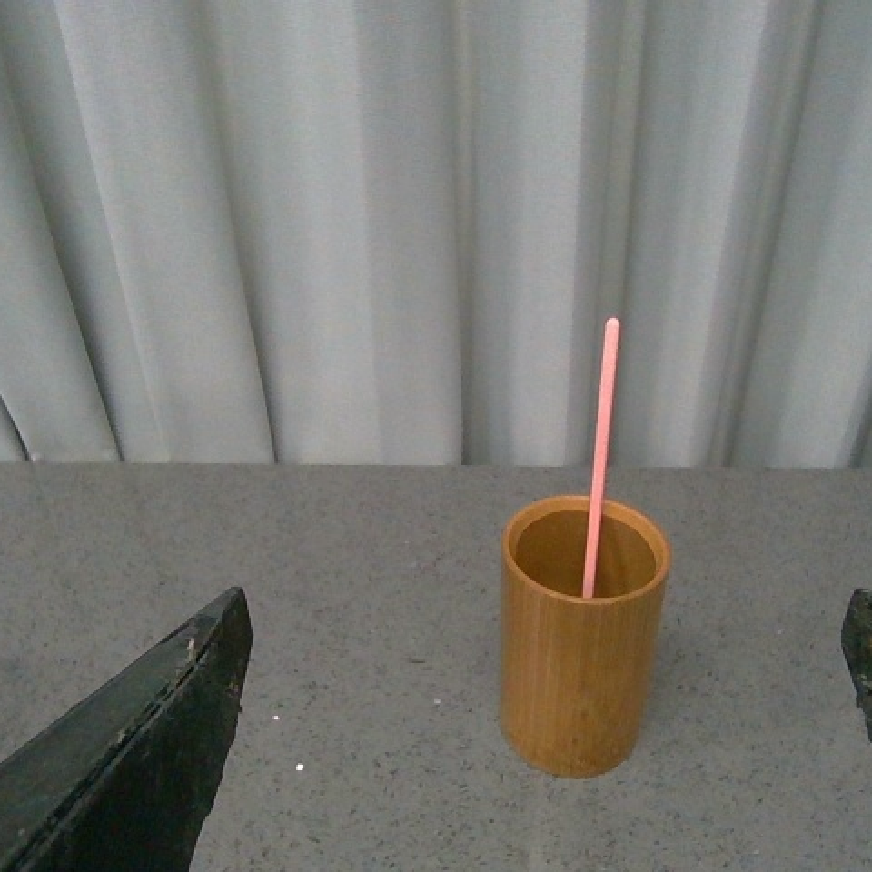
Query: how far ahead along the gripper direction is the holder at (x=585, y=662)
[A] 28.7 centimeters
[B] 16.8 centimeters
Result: [B]
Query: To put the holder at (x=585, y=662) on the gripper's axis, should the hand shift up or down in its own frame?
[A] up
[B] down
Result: [B]
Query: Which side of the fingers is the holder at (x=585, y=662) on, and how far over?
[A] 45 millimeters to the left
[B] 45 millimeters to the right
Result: [B]
